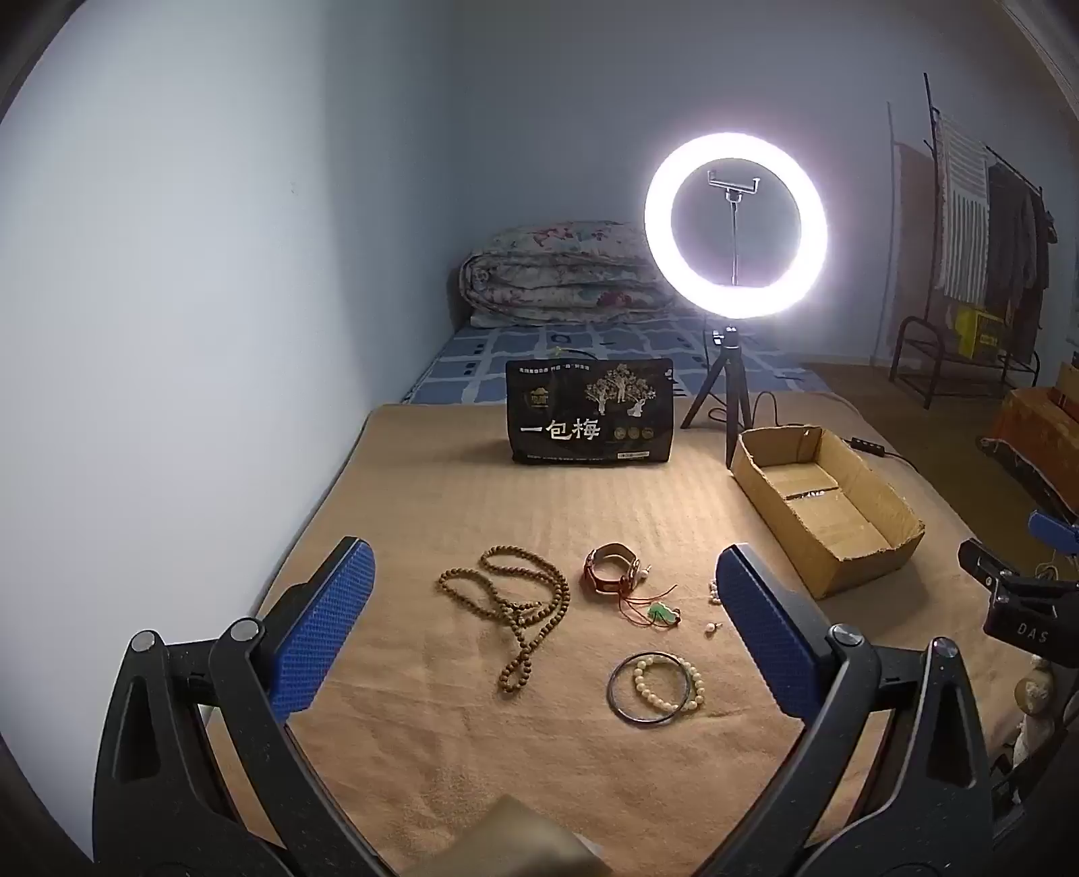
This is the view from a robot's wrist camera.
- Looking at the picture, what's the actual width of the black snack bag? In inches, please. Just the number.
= 5.8
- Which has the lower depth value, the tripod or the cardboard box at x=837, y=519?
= cardboard box
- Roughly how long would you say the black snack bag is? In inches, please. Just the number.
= 9.2
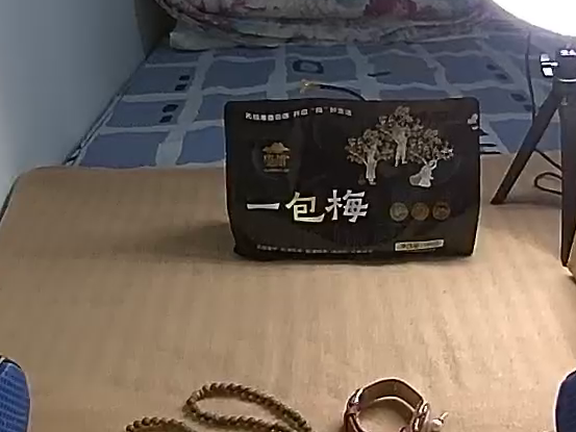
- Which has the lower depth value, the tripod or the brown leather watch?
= brown leather watch
